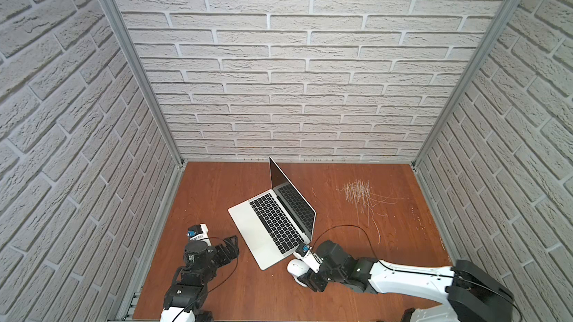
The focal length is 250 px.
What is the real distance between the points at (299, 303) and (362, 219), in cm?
41.9
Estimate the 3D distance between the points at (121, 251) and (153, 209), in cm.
23.7
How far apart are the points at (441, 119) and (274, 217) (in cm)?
80.9
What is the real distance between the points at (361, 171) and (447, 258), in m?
0.497
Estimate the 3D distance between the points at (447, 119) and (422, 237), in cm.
50.0
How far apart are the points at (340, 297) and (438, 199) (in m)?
0.643
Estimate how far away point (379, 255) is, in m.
0.940
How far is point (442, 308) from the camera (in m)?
0.566
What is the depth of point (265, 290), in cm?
85.4
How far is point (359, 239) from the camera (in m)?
0.977
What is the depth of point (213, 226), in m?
1.010
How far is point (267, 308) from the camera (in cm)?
81.5
